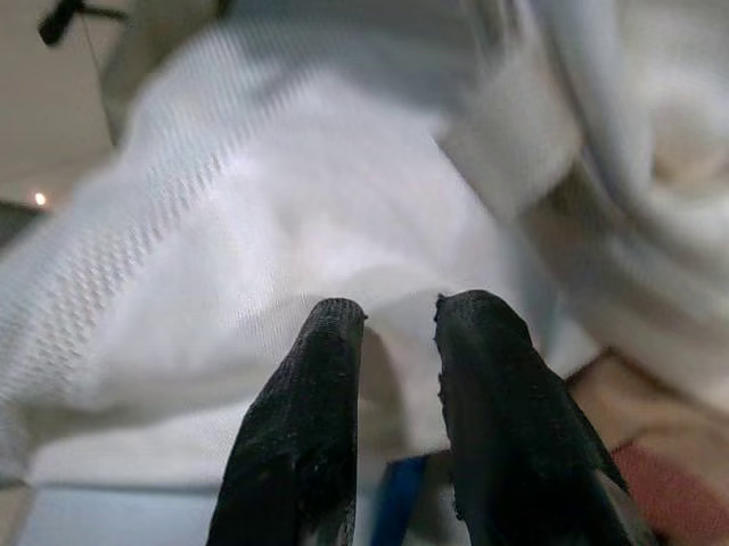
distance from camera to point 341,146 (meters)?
I'd say 0.135 meters.
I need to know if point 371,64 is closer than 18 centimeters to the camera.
Yes.
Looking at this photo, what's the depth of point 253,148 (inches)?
I'd estimate 5.1 inches.
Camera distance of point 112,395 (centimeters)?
Point 112,395 sits about 11.5 centimeters away.
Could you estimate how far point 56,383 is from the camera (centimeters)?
Roughly 11.0 centimeters from the viewpoint.
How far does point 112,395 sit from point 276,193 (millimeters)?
I get 66 millimeters.
